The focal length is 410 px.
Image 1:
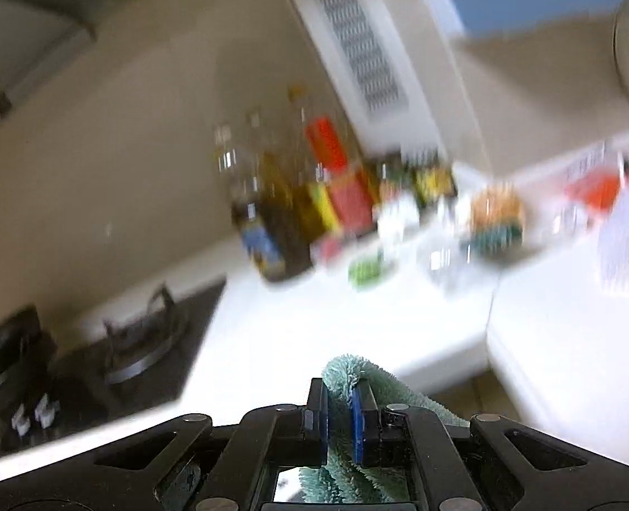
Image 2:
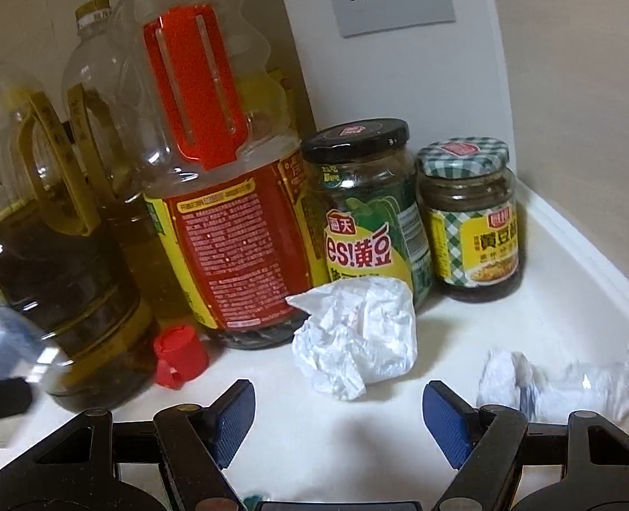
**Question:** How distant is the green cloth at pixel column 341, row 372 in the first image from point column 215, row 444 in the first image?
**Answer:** approximately 5.3 centimetres

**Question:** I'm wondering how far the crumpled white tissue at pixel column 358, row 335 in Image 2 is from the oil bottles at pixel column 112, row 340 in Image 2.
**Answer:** approximately 16.8 centimetres

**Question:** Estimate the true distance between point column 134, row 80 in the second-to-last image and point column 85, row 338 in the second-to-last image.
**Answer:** approximately 61.5 centimetres

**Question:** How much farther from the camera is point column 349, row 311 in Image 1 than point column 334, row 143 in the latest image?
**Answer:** 29.2 centimetres

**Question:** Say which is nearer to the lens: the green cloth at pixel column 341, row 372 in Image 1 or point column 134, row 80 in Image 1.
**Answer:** the green cloth at pixel column 341, row 372 in Image 1

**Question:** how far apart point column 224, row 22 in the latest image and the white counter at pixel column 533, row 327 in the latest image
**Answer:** approximately 26.0 centimetres

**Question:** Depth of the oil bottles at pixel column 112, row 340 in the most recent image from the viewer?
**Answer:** approximately 25.4 centimetres

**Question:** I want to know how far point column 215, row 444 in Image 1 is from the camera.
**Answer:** approximately 8.1 centimetres

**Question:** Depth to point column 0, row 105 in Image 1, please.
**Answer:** approximately 77.8 centimetres

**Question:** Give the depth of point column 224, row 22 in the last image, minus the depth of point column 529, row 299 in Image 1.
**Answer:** -16.3 centimetres

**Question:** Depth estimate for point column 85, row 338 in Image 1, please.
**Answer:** approximately 89.0 centimetres

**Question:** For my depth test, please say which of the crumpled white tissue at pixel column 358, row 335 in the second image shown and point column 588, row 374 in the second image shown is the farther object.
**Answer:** the crumpled white tissue at pixel column 358, row 335 in the second image shown

